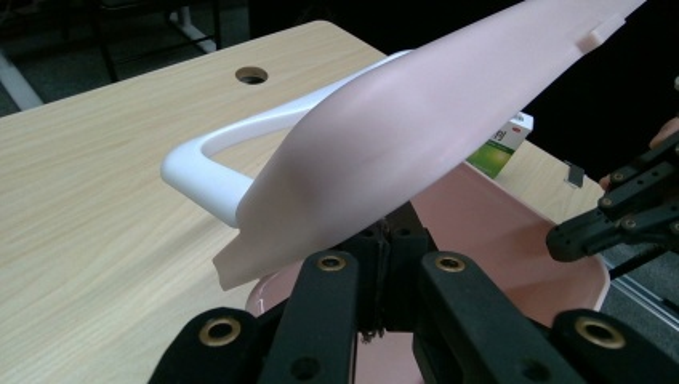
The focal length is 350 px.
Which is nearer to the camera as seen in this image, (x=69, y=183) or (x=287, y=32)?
(x=69, y=183)

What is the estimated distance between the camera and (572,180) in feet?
1.654

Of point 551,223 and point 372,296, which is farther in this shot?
point 551,223

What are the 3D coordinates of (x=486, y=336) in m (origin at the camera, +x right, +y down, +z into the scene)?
(0.023, 0.023, 0.053)

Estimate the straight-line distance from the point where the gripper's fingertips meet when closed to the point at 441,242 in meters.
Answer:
0.261

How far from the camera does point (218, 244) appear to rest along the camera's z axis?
0.345m

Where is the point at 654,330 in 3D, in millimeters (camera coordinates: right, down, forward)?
(1037, 457, 1130)

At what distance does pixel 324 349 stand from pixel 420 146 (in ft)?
0.144

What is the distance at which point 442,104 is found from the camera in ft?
0.243

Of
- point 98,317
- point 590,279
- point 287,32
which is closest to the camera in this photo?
point 590,279

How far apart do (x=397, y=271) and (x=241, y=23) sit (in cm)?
215.0

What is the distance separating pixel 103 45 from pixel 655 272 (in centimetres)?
210.5

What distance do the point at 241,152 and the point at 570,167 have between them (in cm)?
48.2

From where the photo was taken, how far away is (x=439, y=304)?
6.4cm

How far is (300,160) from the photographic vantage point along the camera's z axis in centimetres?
7.7

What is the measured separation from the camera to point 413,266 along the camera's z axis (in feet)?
0.267

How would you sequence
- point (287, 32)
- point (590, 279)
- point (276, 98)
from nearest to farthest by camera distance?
point (590, 279) → point (276, 98) → point (287, 32)

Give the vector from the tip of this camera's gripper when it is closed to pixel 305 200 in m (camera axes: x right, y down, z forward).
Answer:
(-0.018, -0.004, -0.032)

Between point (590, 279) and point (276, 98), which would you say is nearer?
point (590, 279)

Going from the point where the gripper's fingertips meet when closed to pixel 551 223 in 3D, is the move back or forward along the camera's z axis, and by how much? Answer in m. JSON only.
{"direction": "forward", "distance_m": 0.152}

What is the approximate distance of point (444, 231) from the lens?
340 mm

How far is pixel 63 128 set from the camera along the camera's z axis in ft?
1.327

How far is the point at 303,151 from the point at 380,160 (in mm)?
17

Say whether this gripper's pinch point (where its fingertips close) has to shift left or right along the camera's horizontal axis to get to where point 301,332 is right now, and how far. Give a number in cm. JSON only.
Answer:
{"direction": "left", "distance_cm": 1.6}

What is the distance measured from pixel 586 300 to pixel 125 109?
1.716 feet

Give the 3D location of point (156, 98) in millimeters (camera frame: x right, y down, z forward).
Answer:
(-245, -126, 466)

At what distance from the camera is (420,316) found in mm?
79
